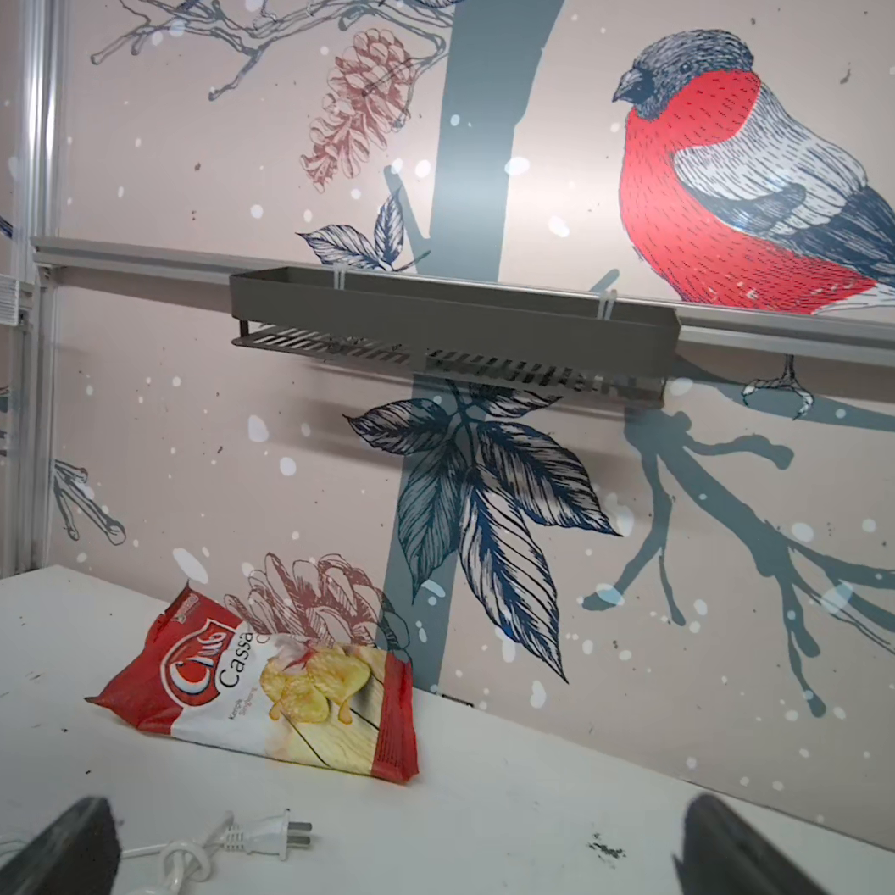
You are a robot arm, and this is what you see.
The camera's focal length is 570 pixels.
> relative position of the small white plug wrt fingertips in gripper coords
0.087 metres to the left / 0.286 metres down / 0.193 metres forward
